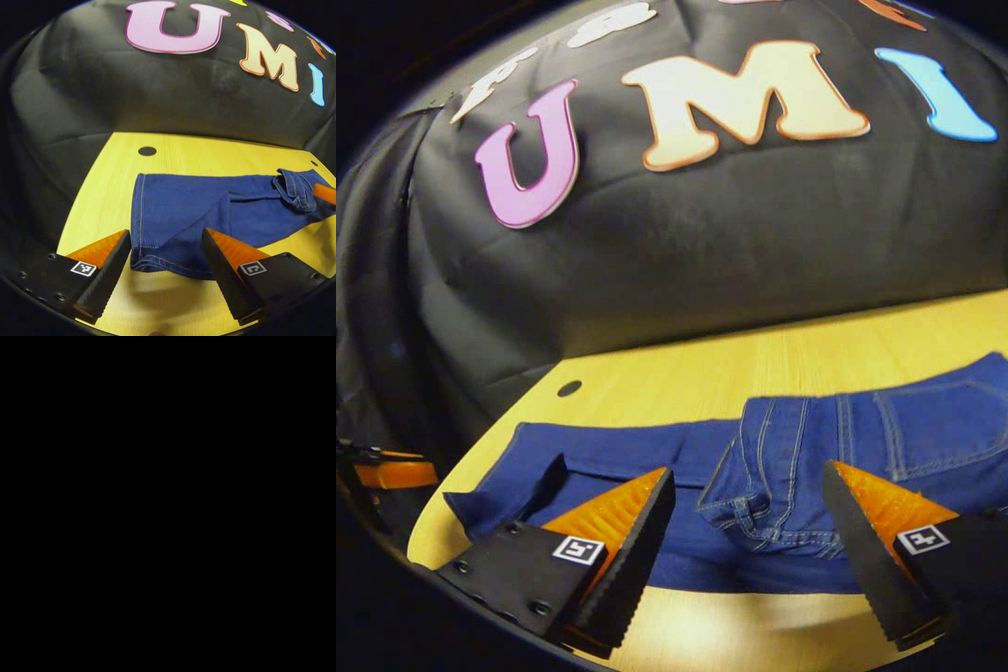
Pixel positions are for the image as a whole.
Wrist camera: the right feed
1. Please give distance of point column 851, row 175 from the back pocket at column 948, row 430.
42.1 centimetres
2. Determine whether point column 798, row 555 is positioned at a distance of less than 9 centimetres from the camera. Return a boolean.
false
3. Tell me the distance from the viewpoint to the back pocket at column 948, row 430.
14.2 centimetres
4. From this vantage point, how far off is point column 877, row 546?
5.3 centimetres
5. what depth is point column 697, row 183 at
40.8 centimetres
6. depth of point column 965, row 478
10.0 centimetres
